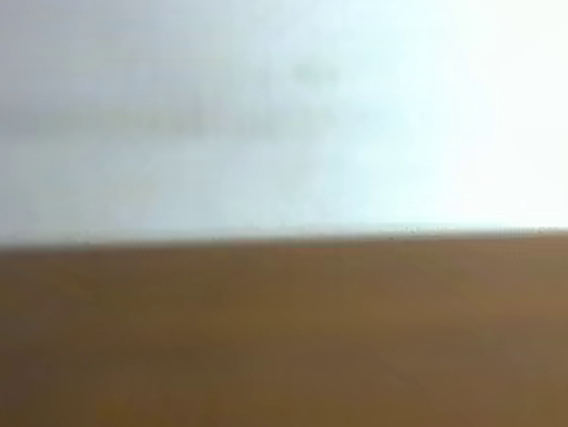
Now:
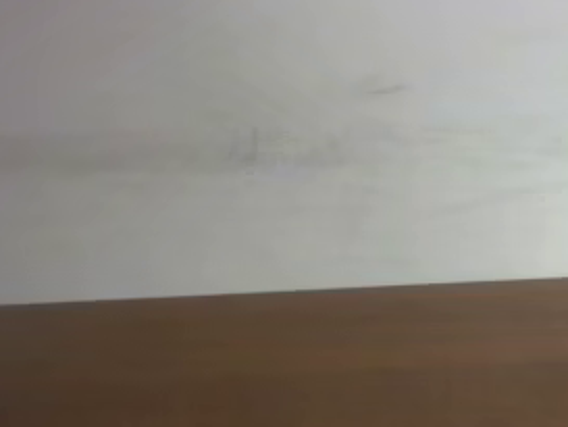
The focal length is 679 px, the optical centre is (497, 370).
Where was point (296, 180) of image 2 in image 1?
[228, 144]
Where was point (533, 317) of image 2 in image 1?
[438, 276]
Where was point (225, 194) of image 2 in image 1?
[162, 155]
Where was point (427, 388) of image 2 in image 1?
[350, 348]
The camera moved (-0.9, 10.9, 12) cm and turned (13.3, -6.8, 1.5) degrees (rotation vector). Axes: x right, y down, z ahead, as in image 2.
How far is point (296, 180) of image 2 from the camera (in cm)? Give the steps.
Match in image 1: (228, 144)
Lens distortion: small
With the camera's turn undone = (228, 144) rotated by (-13.3, 6.8, -1.5) degrees = (324, 320)
Parallax in y = 320 − 180 = 140 px
Pixels from centre = 320 − 370 = -50 px
Depth = (focal length × move down − pixels from centre × move ahead) / parallax = (679 × 10.9 − (-50) × 12) / 140 = (7401.1 − (-600)) / 140 = 8001.1 / 140 = 57.2 cm
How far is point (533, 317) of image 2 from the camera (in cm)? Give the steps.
Match in image 1: (438, 276)
Lens distortion: small
With the camera's turn undone = (438, 276) rotated by (-13.3, 6.8, -1.5) degrees = (519, 435)
Parallax in y = 435 − 317 = 118 px
Pixels from centre = 435 − 370 = 65 px
Depth = (focal length × move down − pixels from centre × move ahead) / parallax = (679 × 10.9 − 65 × 12) / 118 = (7401.1 − 780) / 118 = 6621.1 / 118 = 56.1 cm
